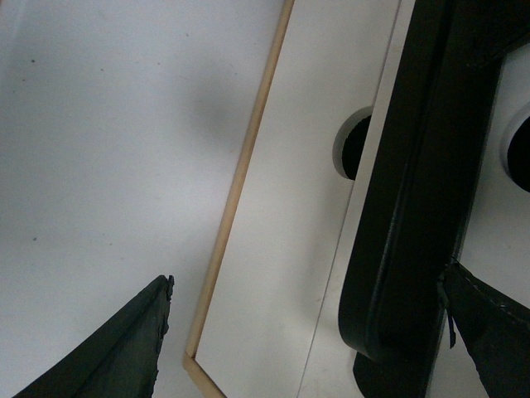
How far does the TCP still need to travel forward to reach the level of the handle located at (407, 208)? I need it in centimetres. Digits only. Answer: 1.5
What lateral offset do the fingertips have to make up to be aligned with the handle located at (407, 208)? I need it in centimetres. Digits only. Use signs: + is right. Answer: +3.8
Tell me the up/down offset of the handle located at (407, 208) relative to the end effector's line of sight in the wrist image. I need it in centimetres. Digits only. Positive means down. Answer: -1.5
